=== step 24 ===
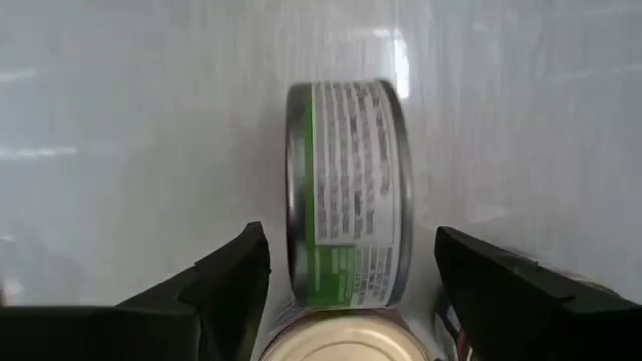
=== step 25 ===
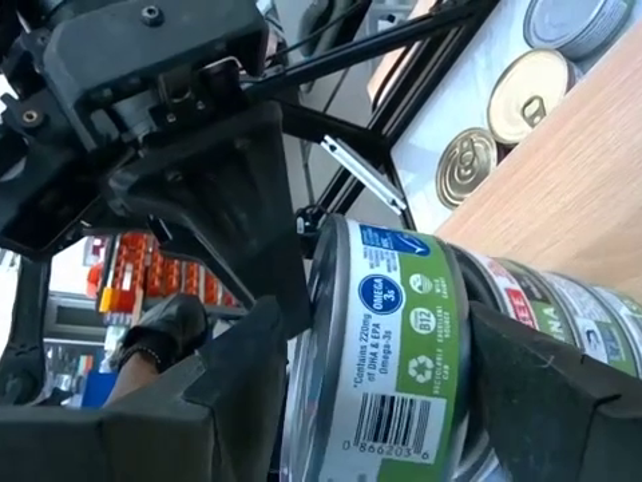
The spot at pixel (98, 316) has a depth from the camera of 3.19 meters.
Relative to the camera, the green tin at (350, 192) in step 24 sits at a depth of 0.08 meters.
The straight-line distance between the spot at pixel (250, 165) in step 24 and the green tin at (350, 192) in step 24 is 0.10 meters.
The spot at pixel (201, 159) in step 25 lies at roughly 0.14 meters from the camera.
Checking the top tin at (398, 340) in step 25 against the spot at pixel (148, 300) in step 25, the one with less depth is the top tin at (398, 340) in step 25.
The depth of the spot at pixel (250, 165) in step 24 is 0.17 meters.
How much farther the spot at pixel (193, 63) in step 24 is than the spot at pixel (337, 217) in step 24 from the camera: 0.08 meters.
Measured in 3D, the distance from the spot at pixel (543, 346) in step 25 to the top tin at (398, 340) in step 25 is 0.03 meters.
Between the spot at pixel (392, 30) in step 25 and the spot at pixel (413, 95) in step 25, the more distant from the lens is the spot at pixel (413, 95) in step 25.
